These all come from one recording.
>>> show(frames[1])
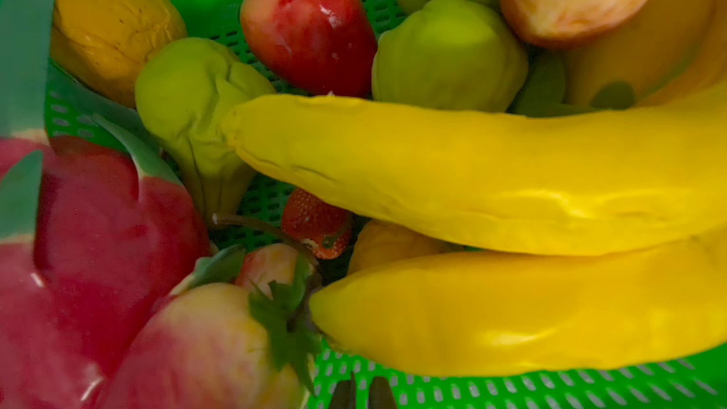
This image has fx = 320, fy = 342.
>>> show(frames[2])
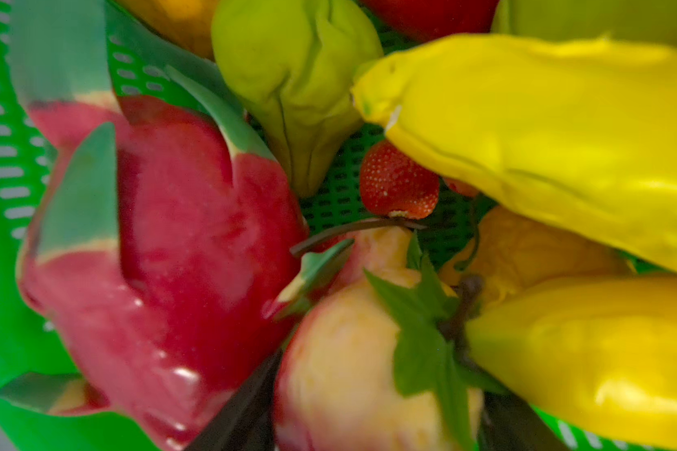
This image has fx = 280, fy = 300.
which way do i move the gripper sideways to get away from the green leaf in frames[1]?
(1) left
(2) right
(2)
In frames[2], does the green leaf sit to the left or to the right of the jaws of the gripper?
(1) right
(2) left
(1)
